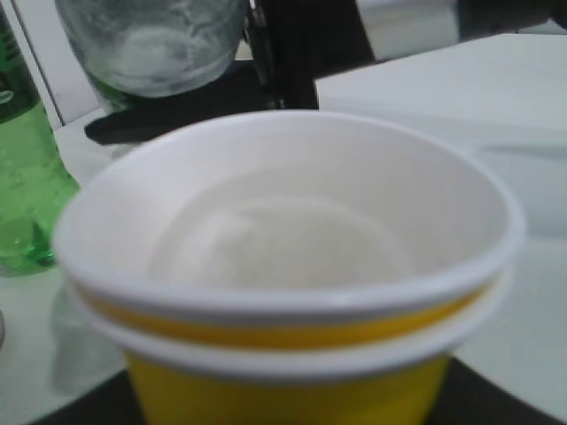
How far off is the spot at pixel (485,98) from whoever took this picture? A rough figure will do. Spell it out.
=> thirty-nine centimetres
Report the depth value at the spot at pixel (500,104). A rough figure will do. Spell it out.
=> thirty-seven centimetres
how far apart the spot at pixel (49,336) and the spot at pixel (525,256)
A rough figure will do. Spell it out.
=> twenty-five centimetres
Please report the distance between the lens and the spot at pixel (70,374). A rough figure will do. Spell it out.
=> twenty centimetres
What distance is the spot at pixel (63,356) from the camera at? A rough figure will do. Spell it out.
=> twenty-one centimetres
Range to the spot at pixel (49,336)? A rough figure will do. Spell it out.
=> twenty-two centimetres
